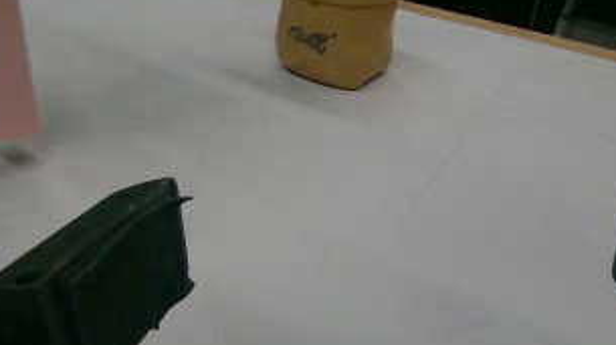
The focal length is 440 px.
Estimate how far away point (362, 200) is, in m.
0.217
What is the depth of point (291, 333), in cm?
15.7
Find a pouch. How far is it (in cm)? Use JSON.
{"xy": [340, 17], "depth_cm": 27.8}
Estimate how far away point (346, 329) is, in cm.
15.9
